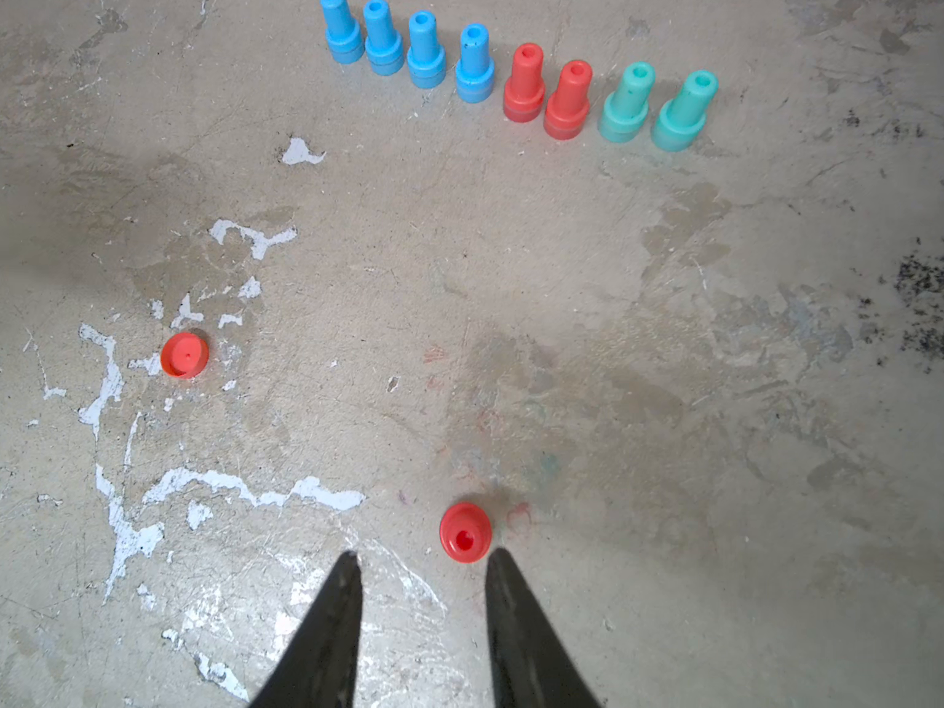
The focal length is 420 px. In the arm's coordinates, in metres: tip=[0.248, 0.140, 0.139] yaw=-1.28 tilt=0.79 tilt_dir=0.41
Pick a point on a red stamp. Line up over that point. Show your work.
Red stamp: at (465, 532)
Going straight down, the gripper lands at: (446, 530)
Offset right in the picture ≈ 0.008 m
Offset up in the picture ≈ -0.001 m
Picture right, in the arm's axes = (cos(yaw), sin(yaw)) = (cos(-1.28), sin(-1.28)) = (0.287, -0.958)
Picture up, in the arm's axes = (-sin(yaw), cos(yaw)) = (0.958, 0.287)
Move = offset right × picture right + offset up × picture up = 0.008 × (0.287, -0.958) + (-0.001) × (0.958, 0.287) = (0.001, -0.008) m
Target = tip + move = (0.248, 0.140) + (0.001, -0.008) = (0.249, 0.132) m
Distance to move = √(0.001² + (-0.008)²) = 0.008 m
Lined up before the move (within 0.02 m)? 0.008 < 0.02, so yes
